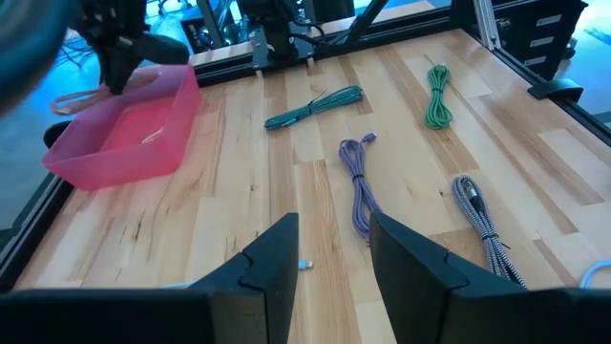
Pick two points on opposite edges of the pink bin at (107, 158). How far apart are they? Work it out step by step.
True size: about 26.8 cm
Edges: (72, 184), (198, 87)
Size in pixels = sqrt((198 - 72)^2 + (184 - 87)^2) = 159 px
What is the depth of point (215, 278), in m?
0.062
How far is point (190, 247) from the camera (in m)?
0.367
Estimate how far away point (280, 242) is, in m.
0.081
